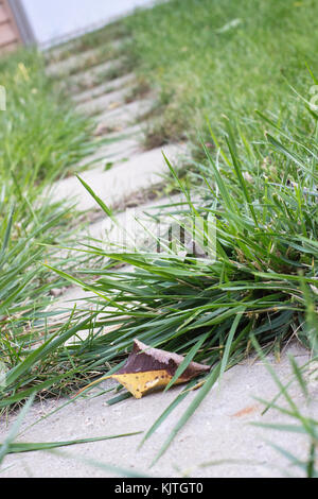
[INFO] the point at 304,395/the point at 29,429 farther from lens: point at 29,429
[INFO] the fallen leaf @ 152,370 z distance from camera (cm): 63.2
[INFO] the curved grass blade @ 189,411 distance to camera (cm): 57.4
